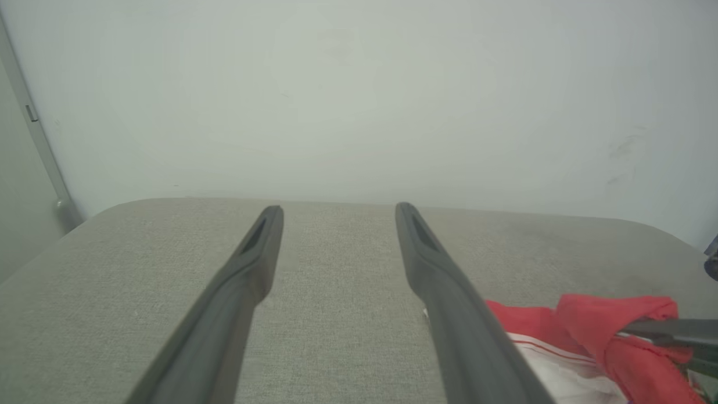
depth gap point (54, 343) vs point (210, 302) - 18 cm
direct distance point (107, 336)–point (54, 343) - 5 cm
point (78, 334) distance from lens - 26 cm
